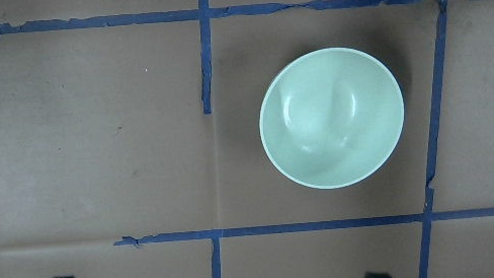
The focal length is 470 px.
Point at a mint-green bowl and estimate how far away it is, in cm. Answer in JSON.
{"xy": [332, 108], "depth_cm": 48.6}
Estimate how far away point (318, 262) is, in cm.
53.5
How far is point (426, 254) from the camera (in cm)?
53.6
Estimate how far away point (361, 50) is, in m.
0.48
